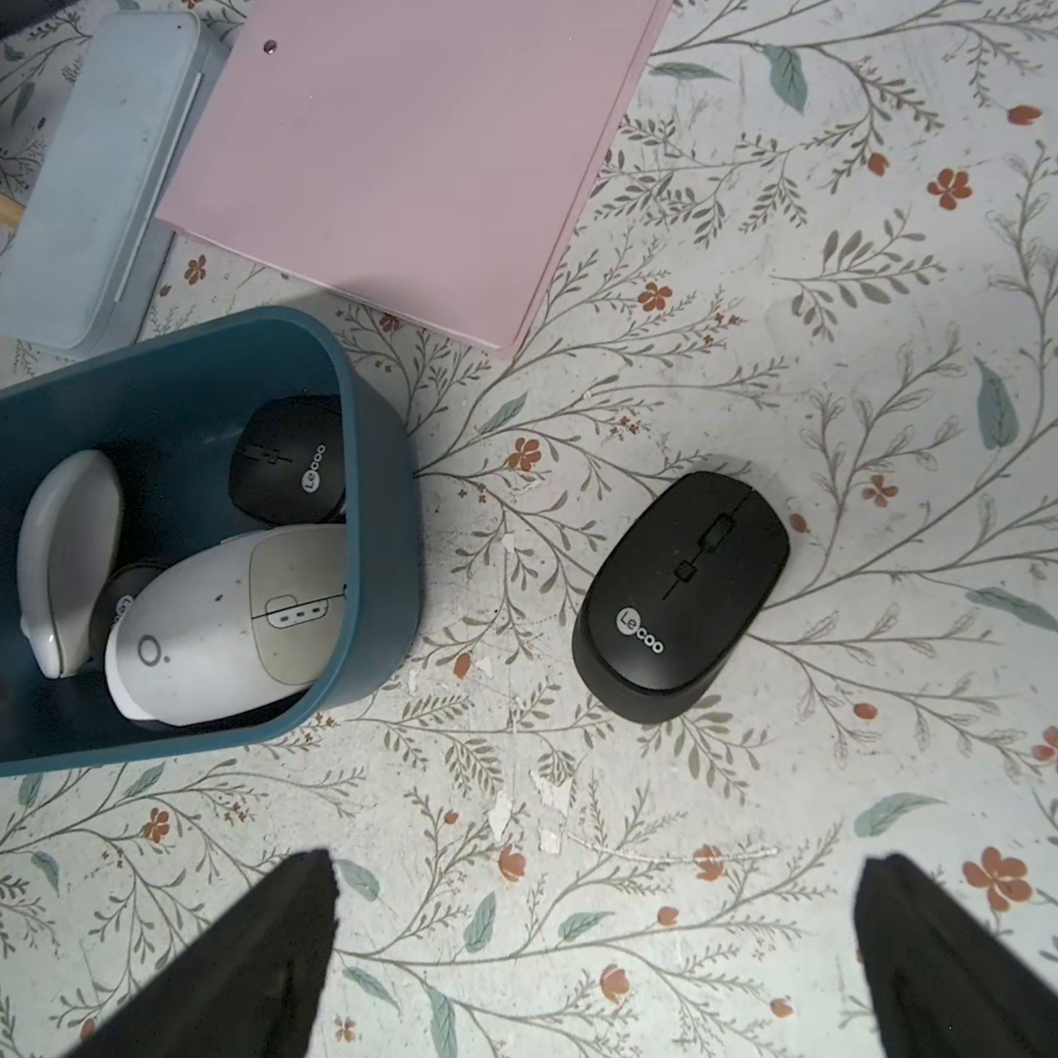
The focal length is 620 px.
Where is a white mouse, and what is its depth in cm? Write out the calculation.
Pixel: (230, 632)
Opposite edges: (211, 548), (253, 708)
Span in the image = sqrt((253 - 211)**2 + (708 - 548)**2) = 165 px
Real span ~ 6.1 cm
Depth = focal length * real span / span in the image = 620 * 6.1 / 165 = 22.9 cm
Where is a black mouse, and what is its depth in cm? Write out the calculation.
Pixel: (686, 579)
Opposite edges: (604, 703), (746, 485)
Span in the image = sqrt((746 - 604)**2 + (703 - 485)**2) = 260 px
Real span ~ 9.7 cm
Depth = focal length * real span / span in the image = 620 * 9.7 / 260 = 23.1 cm
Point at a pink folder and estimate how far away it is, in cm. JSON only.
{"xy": [394, 153], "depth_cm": 32.9}
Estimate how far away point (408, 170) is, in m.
0.326
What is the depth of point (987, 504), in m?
0.233
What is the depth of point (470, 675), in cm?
27.6
